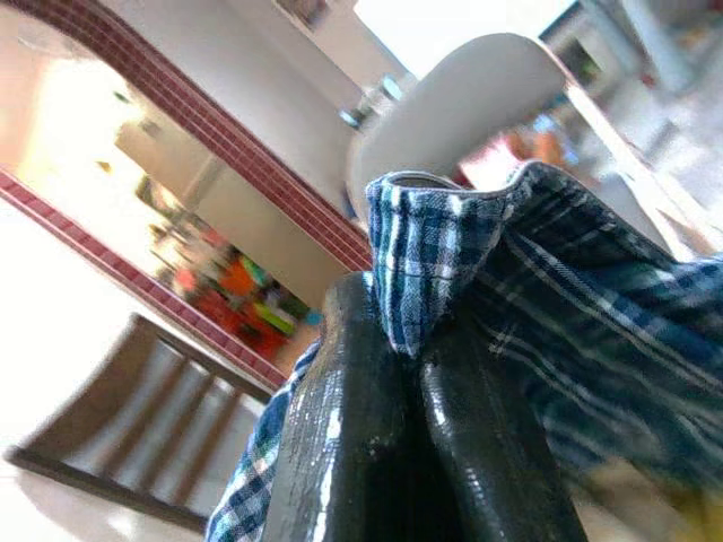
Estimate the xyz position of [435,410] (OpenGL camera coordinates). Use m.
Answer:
(0.009, -0.018, -0.060)

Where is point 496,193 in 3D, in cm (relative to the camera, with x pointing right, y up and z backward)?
(1.8, 1.1, -6.4)

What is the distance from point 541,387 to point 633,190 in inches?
25.58

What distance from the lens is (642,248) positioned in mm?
96

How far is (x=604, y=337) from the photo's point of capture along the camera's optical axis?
0.327 feet

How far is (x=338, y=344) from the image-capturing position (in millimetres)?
69

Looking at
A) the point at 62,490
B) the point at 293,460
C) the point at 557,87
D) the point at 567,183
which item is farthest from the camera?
the point at 62,490

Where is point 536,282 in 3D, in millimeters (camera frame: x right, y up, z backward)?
(35, -2, -94)

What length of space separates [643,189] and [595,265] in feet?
2.063

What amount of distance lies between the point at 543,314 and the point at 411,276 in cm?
4.4

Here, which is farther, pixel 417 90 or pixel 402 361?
pixel 417 90

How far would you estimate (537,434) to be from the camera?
0.061 metres

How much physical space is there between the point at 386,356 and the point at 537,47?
0.745 meters

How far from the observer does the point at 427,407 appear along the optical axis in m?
0.061

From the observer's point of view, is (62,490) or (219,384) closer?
(62,490)

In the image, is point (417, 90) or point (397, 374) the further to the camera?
point (417, 90)

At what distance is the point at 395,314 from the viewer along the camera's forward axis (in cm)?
6.9

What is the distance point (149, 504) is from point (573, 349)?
3.558ft

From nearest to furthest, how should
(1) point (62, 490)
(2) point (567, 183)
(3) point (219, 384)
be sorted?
(2) point (567, 183) < (1) point (62, 490) < (3) point (219, 384)

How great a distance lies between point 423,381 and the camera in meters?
0.064

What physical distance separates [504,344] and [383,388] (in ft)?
0.151

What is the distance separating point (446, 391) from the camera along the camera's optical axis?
61 mm

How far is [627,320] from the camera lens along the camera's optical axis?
98 mm
